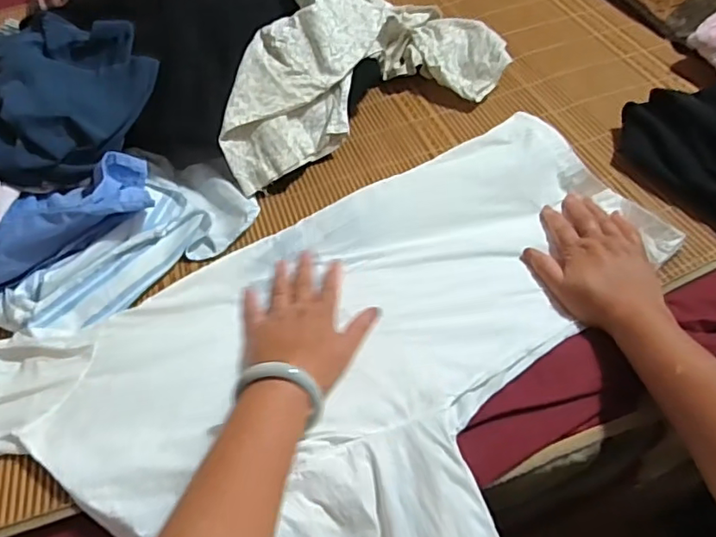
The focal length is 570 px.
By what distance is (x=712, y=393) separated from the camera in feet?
1.379

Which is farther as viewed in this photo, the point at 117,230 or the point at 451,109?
the point at 451,109

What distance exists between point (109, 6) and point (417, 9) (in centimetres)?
45.5

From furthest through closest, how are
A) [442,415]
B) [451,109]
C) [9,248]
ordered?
[451,109], [9,248], [442,415]

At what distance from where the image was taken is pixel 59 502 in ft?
1.569

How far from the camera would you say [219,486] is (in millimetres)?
381

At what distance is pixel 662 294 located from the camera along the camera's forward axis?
555 mm

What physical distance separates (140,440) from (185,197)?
0.285 meters

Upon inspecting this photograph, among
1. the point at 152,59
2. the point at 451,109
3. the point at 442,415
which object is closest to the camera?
the point at 442,415

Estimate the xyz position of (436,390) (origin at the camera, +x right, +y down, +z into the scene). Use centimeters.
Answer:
(7.0, 10.7, 51.6)

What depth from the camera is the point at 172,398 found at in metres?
0.528

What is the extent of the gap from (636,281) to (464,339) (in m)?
0.173

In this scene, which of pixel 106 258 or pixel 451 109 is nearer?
pixel 106 258

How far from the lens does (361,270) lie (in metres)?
0.611

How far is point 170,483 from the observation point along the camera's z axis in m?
0.476

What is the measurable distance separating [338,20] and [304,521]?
579 mm

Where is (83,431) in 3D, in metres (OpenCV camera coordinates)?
(-0.240, 0.140, 0.506)

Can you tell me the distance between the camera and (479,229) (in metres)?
0.646

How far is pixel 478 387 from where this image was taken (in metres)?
0.516

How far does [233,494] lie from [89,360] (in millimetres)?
256

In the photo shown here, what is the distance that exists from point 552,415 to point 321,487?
0.209 m

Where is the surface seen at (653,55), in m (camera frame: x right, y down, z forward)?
(0.438, -0.317, 0.816)

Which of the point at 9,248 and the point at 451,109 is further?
the point at 451,109
